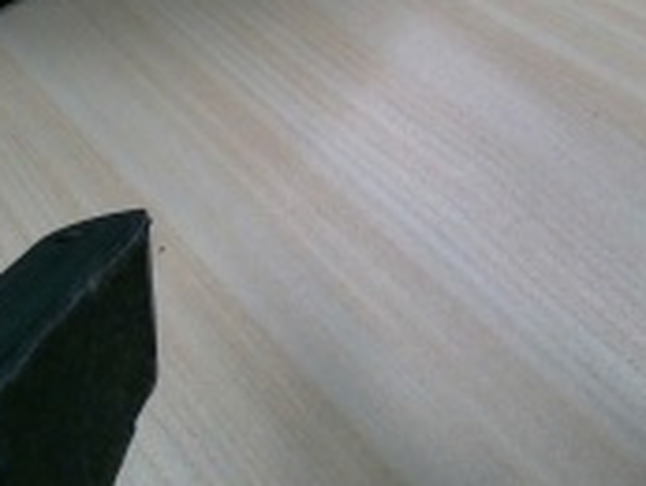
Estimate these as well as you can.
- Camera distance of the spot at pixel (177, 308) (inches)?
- about 6 in
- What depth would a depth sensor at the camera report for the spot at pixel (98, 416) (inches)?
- about 3 in
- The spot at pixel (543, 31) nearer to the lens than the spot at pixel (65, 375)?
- nope
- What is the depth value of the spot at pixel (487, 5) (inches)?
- about 7 in
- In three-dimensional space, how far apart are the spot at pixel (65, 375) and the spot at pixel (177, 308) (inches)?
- about 3 in
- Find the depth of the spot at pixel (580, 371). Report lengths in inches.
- about 5 in
